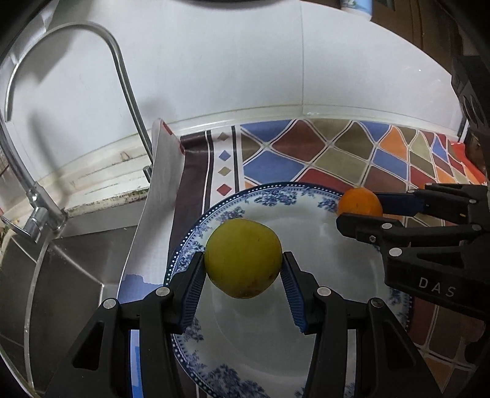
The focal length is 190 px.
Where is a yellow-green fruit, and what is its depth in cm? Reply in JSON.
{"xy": [244, 252], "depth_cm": 9.7}
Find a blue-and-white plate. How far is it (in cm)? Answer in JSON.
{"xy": [240, 348], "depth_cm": 10.7}
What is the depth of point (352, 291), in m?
0.125
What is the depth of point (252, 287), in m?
0.096
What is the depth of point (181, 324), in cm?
6.2
